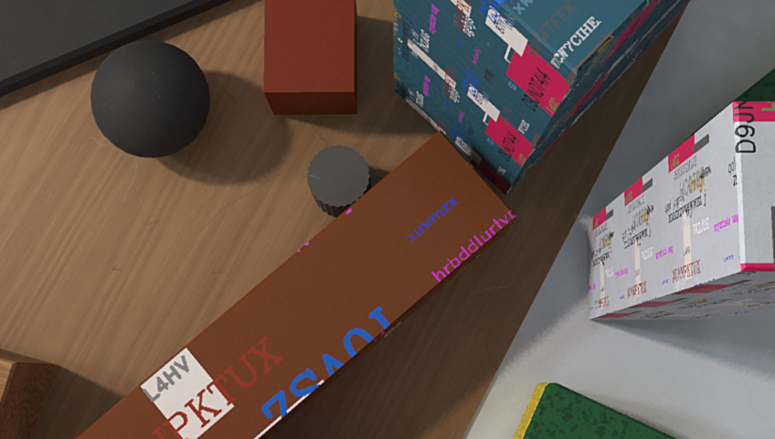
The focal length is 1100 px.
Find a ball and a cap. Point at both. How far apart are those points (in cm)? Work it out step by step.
Ball: pixel (150, 99), depth ≈ 37.9 cm
Cap: pixel (338, 178), depth ≈ 39.0 cm
Difference in the image plane ≈ 7.0 cm
Depth difference = 39.0 − 37.9 = 1.1 cm
Distance = √(difference in the image plane² + depth difference²) = √(7.0² + 1.1²) = 7.1 cm
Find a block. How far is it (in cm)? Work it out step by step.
Position in the image: (311, 57)
Opposite edges: (264, 57), (356, 57)
Apparent span = 356 − 264 = 92 px
Physical span ≈ 3.3 cm
Depth = focal length × physical span ÷ apparent span = 1100 × 3.3 ÷ 92 = 39.5 cm
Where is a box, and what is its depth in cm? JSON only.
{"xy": [693, 228], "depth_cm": 26.6}
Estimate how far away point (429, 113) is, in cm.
40.6
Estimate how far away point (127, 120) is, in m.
0.382
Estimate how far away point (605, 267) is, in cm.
37.7
